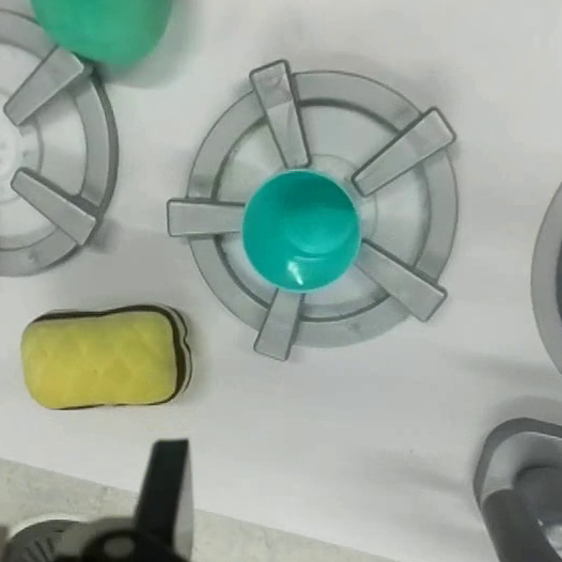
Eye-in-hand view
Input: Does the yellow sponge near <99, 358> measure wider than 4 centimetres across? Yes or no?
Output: yes
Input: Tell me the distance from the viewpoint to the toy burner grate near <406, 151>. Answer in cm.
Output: 38.7 centimetres
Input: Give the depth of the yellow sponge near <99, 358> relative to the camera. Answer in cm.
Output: 43.0 centimetres
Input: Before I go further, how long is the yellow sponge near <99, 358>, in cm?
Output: 9.5 centimetres
